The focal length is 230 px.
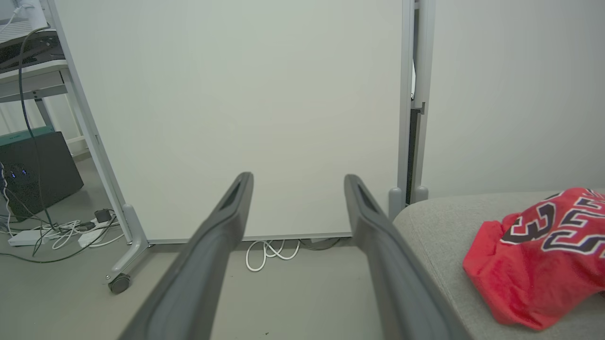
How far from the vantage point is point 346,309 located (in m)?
0.64

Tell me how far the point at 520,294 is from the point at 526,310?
0.01m

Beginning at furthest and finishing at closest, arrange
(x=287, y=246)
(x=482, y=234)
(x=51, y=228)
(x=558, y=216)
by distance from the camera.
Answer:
1. (x=51, y=228)
2. (x=287, y=246)
3. (x=482, y=234)
4. (x=558, y=216)

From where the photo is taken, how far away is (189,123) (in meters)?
0.72

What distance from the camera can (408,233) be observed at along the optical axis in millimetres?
411

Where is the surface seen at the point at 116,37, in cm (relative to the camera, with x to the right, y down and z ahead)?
(-52.0, -37.6, 63.6)

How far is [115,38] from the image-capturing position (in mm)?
637

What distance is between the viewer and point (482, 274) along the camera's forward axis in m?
0.24

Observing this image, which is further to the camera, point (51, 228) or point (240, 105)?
point (51, 228)

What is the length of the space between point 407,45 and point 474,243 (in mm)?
508

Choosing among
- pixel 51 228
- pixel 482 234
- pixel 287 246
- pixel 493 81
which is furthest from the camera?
pixel 51 228

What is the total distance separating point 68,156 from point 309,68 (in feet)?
7.11

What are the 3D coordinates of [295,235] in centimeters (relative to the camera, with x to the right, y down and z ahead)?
(-1.6, 24.2, 84.3)

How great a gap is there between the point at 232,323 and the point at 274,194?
386 millimetres

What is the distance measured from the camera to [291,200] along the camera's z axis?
31.08 inches

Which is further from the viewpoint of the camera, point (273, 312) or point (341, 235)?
point (341, 235)

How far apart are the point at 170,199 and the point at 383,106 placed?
776 mm

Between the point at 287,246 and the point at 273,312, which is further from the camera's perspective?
the point at 287,246

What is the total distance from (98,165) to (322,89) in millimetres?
941

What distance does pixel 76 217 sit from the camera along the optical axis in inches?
54.70

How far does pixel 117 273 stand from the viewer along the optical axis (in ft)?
2.53

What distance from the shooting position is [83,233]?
1.12 metres

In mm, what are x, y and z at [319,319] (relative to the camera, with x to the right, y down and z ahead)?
(53, 404, 615)
